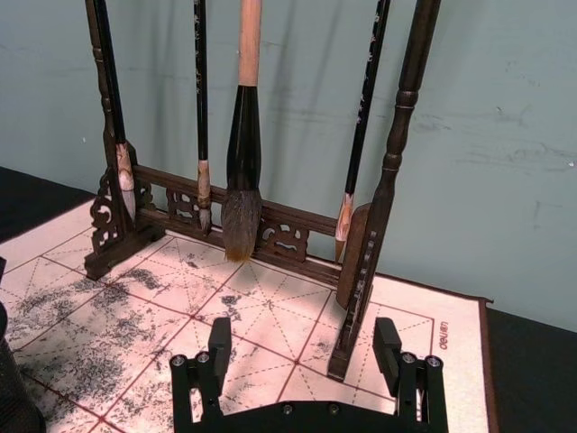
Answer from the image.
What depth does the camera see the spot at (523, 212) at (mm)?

324 millimetres

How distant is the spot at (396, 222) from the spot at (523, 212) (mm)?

114 millimetres

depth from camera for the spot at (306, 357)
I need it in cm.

28.8 centimetres

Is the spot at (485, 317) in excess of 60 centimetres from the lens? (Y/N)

N

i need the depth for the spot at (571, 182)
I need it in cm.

30.1 centimetres

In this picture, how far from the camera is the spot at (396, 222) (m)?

0.372 metres

